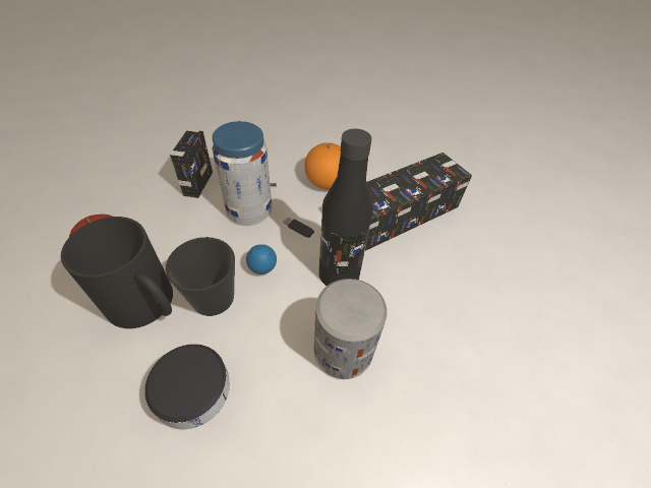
- the ball at pixel (261, 259) distance to camera: 20 inches
- sensor-to-bottle at pixel (347, 211) distance: 16 inches
- depth gap point (255, 345) vs the can at pixel (348, 327): 4 inches
- lens-to-plug at pixel (298, 227) distance: 23 inches
- point (188, 156) vs point (198, 375) nearer: point (198, 375)
- spatial distance the plug at pixel (298, 227) to the bottle at pixel (347, 211): 7 inches
- point (216, 383) z distance from camera: 16 inches
- nearer item, point (566, 10) vs point (413, 373): point (413, 373)
